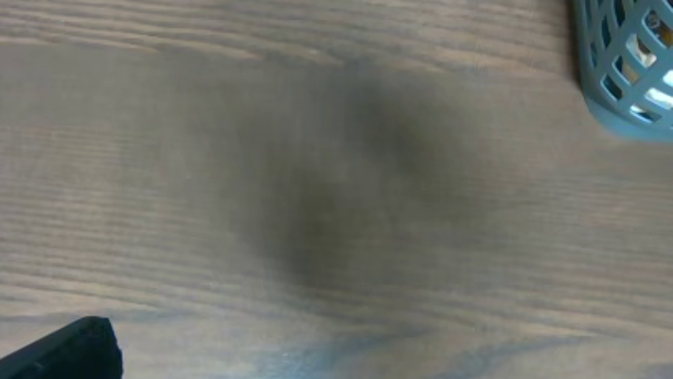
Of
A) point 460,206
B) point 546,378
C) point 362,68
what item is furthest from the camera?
point 362,68

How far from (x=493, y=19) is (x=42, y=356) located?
395 mm

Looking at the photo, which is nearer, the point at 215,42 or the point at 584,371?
the point at 584,371

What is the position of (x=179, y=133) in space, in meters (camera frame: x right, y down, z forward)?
(-0.108, -0.039, 0.377)

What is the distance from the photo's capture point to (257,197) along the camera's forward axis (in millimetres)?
361

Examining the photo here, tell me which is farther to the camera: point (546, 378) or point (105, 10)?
point (105, 10)

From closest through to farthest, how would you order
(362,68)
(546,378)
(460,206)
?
(546,378)
(460,206)
(362,68)

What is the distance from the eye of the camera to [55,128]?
380mm

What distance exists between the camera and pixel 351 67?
1.285ft

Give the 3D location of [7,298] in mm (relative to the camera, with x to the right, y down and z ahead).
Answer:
(-200, 66, 343)

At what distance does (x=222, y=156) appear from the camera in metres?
0.371

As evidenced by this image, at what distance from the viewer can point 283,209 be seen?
1.174 feet

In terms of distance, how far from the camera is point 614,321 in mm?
330

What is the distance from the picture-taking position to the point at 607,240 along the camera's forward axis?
34.7cm

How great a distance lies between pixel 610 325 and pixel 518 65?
0.628 feet

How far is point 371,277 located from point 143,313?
14.1 centimetres

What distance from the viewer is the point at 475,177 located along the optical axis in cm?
36.3

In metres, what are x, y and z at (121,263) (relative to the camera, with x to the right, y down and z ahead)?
(-0.134, 0.046, 0.349)

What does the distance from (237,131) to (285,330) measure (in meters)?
0.138

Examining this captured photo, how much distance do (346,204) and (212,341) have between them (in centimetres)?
11.7

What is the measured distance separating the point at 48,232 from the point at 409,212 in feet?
0.761

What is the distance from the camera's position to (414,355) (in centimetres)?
32.7

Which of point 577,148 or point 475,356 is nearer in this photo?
point 475,356
